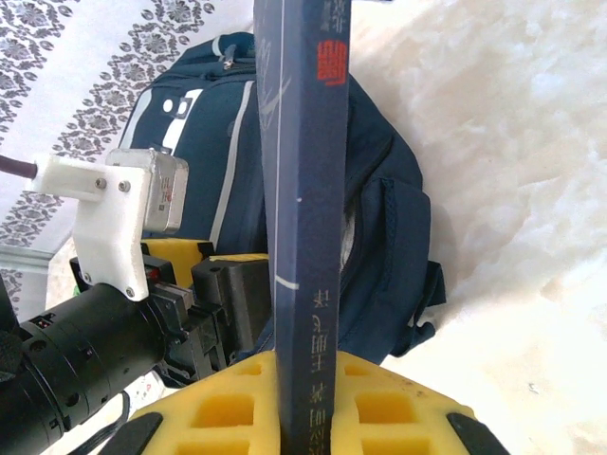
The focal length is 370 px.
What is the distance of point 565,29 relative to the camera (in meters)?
0.247

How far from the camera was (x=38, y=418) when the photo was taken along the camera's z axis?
153mm

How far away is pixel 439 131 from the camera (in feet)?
0.952

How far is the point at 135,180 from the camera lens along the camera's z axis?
18.4cm

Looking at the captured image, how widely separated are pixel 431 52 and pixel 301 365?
32.0 centimetres

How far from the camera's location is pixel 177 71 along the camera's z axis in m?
0.456

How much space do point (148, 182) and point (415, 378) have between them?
0.215 meters

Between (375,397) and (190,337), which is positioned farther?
(190,337)

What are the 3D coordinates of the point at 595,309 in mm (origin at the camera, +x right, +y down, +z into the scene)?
(162, 43, 205)

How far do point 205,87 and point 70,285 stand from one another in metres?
0.558

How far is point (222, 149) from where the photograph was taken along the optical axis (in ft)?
1.074

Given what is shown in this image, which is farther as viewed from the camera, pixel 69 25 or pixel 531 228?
pixel 69 25

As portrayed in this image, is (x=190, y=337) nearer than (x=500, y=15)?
Yes

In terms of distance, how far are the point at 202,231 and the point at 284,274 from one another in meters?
0.273

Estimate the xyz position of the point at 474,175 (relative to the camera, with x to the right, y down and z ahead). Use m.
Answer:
(0.122, -0.040, 0.265)

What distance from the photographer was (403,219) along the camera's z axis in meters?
0.250

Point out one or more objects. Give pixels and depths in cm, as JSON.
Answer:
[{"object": "backpack", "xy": [209, 142], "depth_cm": 34.2}, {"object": "book", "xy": [303, 190], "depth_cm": 5.7}]

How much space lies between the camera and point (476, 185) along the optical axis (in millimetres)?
263
